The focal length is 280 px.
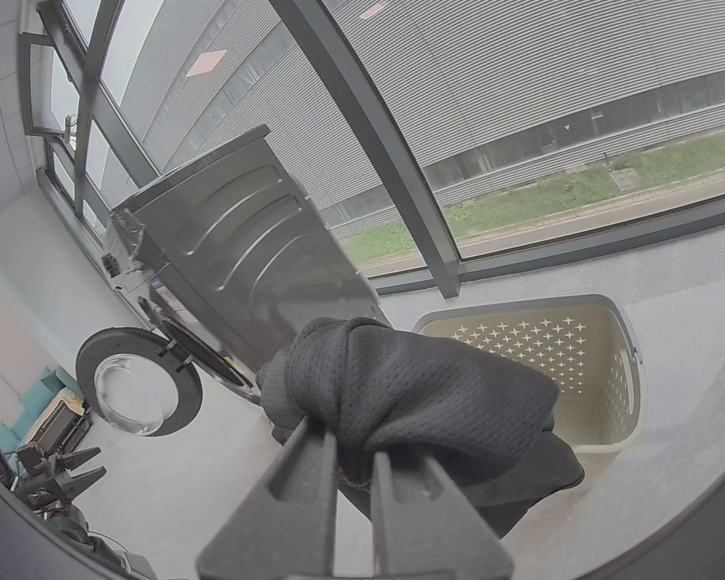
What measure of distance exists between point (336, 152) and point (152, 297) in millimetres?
780

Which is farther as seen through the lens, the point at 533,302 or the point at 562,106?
the point at 562,106

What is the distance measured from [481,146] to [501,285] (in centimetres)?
49.2

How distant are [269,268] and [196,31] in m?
1.118

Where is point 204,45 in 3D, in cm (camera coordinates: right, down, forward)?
(-64.0, -97.5, 75.1)

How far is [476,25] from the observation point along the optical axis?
51.5 centimetres

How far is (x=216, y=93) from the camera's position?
0.908 metres

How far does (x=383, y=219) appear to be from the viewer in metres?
1.103

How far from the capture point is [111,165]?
5.206 feet

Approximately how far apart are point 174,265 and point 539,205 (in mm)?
1046

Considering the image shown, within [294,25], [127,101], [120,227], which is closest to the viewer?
[120,227]

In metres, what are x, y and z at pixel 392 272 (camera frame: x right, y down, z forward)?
(0.143, -0.080, 1.300)

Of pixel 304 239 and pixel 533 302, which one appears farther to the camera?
pixel 304 239

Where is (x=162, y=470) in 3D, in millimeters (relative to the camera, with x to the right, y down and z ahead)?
(-975, 948, 1078)

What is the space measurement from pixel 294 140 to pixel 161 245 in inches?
30.85

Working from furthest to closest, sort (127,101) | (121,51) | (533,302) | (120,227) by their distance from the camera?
(127,101) > (121,51) > (533,302) > (120,227)

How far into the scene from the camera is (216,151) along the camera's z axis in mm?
459

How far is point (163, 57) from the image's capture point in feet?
2.726

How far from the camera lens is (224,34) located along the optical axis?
2.294 feet

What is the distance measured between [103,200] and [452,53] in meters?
3.357

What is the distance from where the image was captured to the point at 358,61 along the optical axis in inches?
26.84

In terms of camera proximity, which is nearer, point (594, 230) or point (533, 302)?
point (533, 302)

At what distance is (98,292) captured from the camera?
119.27 inches
